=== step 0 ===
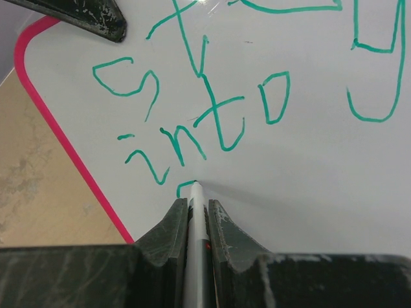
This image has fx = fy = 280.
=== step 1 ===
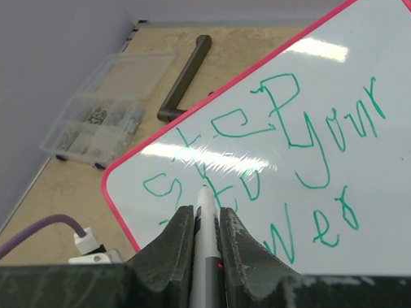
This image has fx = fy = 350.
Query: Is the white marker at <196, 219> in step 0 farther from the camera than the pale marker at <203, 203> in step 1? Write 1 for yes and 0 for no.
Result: 0
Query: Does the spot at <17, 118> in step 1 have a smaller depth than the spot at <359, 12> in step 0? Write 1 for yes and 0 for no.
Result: 0
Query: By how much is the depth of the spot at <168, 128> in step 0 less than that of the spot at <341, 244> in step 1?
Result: 14.2 centimetres
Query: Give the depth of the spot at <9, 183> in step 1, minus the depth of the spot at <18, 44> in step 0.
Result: 57.5 centimetres
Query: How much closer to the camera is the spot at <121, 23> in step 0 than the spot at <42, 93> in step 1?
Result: 59.9 centimetres
